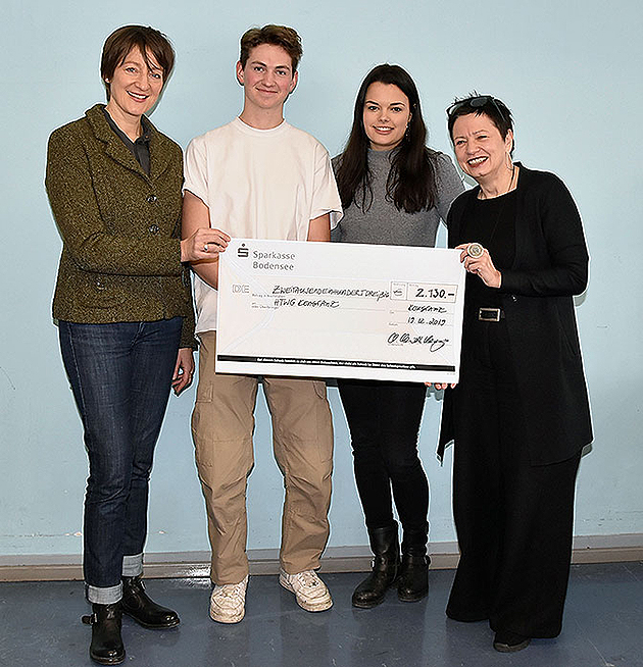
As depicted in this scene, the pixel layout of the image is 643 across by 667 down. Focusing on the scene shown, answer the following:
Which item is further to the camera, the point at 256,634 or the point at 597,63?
the point at 597,63

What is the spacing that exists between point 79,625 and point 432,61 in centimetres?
225

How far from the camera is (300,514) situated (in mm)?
2695

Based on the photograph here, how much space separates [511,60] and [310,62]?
0.73 metres

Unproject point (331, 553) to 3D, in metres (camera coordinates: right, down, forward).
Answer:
(0.04, 0.82, 3.05)

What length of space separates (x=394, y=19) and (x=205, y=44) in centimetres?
67

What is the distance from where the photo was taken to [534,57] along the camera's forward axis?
9.68 ft

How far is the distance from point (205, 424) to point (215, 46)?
1314 millimetres

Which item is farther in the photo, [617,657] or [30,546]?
[30,546]

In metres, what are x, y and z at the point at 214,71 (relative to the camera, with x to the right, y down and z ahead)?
(-0.37, -0.91, 2.84)

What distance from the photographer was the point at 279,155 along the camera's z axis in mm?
2473

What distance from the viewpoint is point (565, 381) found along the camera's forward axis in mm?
2350

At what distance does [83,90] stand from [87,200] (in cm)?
79

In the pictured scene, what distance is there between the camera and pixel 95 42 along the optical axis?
9.10 ft

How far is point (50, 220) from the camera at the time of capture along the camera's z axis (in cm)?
284

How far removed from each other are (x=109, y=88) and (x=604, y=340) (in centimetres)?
199

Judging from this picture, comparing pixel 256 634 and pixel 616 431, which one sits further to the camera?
pixel 616 431

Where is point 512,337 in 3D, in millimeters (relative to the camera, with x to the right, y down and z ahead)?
(546, 10, 2326)

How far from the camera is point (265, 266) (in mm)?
2373

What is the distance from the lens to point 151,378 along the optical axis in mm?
2389

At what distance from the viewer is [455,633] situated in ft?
8.33
